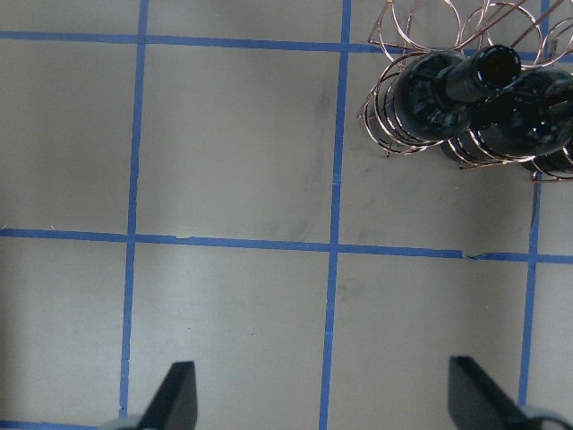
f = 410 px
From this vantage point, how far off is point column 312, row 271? 49.8 centimetres
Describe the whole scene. A pale, flat surface is divided into large squares by blue lines, and most of it is empty. Dark bottles rest in a coppery wire holder at the upper right. Two dark, blurry shapes, probably the gripper's fingers, poke in at the bottom edge.
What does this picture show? It shows dark glass bottles in a copper-coloured wire rack on a pale surface marked with a grid of blue lines.
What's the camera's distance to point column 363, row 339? 49.9 centimetres
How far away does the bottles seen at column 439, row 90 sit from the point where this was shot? 30.3 centimetres
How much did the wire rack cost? The photo can't tell us its price.
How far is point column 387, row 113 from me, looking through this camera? 40.3 centimetres
